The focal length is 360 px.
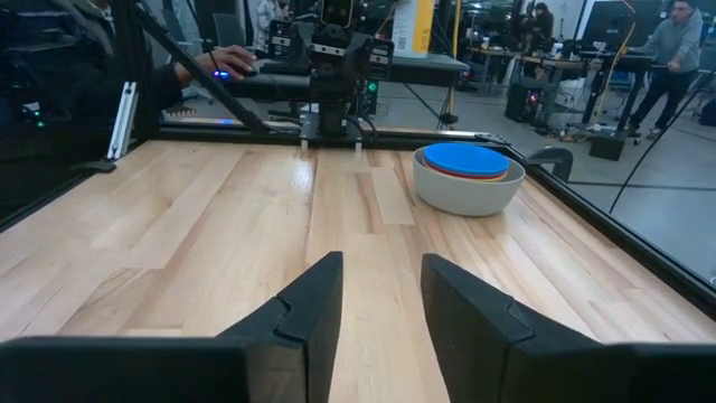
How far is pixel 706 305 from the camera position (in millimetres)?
354

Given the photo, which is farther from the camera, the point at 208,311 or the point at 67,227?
the point at 67,227

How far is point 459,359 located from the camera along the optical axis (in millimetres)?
79

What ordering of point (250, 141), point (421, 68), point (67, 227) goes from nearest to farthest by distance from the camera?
point (67, 227), point (250, 141), point (421, 68)

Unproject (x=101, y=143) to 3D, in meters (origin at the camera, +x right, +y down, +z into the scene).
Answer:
(-0.503, -0.120, 0.717)

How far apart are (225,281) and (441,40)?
1.145 metres

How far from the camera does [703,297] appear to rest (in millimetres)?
358

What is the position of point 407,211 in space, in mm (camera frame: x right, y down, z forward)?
(74, 9, 506)

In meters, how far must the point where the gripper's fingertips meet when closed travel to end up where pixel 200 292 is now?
0.280

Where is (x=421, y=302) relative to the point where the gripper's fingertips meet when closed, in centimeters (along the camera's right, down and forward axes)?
(5.2, 7.4, 23.2)

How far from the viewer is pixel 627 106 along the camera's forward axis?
13.512ft

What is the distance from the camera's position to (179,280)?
347 millimetres

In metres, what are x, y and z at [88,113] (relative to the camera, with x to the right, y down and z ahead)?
(-0.556, -0.190, 0.755)

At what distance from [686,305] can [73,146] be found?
3.220ft

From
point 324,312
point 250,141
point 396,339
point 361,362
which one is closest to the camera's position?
point 324,312

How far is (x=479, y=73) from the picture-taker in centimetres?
546.8

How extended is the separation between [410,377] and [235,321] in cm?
15.0

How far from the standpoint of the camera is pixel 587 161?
3.620 metres

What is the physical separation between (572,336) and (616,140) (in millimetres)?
4551

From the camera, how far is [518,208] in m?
0.536

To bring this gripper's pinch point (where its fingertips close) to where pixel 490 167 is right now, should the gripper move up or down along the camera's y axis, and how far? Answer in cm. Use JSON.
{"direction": "up", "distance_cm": 6.8}

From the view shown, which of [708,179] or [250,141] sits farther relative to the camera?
[708,179]

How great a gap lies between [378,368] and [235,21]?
4668 millimetres

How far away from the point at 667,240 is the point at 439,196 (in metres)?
2.591

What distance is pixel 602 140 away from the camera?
3.762m

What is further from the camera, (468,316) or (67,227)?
(67,227)

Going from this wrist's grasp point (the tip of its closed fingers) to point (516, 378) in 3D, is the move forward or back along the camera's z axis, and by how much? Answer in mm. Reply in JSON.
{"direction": "back", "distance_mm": 52}
